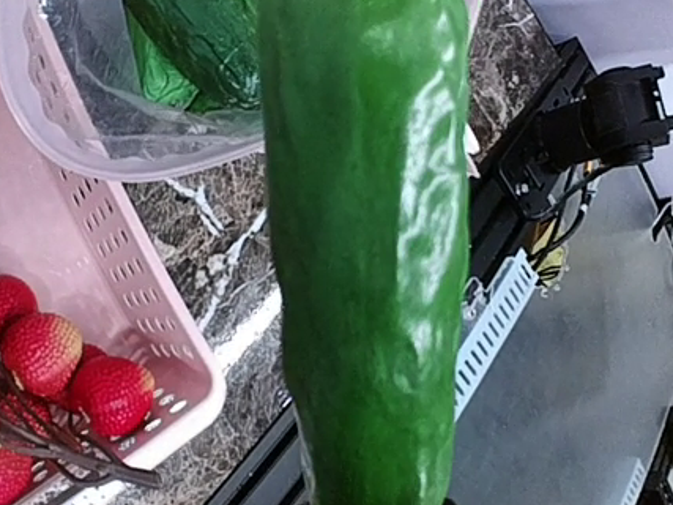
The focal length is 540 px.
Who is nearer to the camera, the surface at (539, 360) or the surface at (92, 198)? The surface at (92, 198).
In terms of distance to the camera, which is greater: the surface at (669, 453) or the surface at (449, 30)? The surface at (669, 453).
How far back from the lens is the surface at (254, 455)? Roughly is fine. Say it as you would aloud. Thirty-two centimetres.
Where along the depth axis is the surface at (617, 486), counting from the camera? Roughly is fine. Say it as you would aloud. Fifty-six centimetres.
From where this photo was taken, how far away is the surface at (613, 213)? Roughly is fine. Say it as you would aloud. Sixty-one centimetres.
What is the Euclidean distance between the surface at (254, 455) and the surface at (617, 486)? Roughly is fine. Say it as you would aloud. Forty-nine centimetres.
